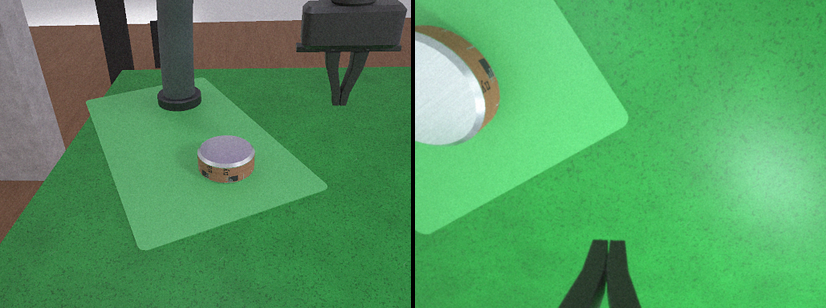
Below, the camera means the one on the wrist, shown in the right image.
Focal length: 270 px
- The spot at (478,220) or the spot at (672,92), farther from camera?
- The spot at (478,220) sits farther back.
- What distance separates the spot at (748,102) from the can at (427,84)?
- Estimated: 24.5 cm.
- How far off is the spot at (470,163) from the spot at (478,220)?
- Close to 7.7 cm.
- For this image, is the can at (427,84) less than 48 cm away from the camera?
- yes
